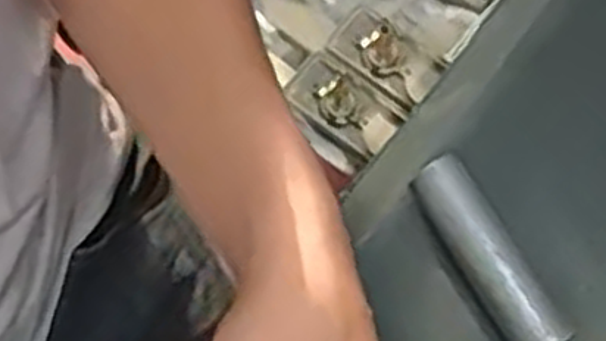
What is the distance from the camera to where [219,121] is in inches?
15.33

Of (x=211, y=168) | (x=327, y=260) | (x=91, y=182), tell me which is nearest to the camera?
(x=327, y=260)

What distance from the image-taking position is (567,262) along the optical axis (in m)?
0.448

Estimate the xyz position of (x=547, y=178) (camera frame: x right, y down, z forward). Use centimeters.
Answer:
(11.0, 0.4, 45.9)

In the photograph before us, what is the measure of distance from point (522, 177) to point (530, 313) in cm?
6.8

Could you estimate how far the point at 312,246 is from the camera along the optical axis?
13.88 inches

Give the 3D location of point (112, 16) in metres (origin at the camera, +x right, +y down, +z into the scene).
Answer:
(-0.078, -0.063, 0.428)

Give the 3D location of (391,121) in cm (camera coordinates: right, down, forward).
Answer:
(6.0, -3.3, 69.1)

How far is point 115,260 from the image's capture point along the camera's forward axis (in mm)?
546

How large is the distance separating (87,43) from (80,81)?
0.148 metres

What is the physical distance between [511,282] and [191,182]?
0.139 metres

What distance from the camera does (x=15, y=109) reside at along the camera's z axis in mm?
493

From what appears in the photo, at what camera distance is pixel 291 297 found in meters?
0.339

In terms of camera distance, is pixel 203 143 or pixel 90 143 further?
pixel 90 143

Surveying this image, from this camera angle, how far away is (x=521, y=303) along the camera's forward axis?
422 mm

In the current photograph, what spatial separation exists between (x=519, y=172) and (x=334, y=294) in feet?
0.486

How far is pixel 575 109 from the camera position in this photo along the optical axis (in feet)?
1.536

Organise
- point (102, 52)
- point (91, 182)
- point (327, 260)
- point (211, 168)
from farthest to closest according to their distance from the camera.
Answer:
point (91, 182), point (102, 52), point (211, 168), point (327, 260)

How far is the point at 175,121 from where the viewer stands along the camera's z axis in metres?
0.404

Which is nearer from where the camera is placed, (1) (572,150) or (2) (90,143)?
(1) (572,150)

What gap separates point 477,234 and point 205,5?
147mm

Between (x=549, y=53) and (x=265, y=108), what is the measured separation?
0.158 m

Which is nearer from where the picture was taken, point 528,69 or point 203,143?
point 203,143
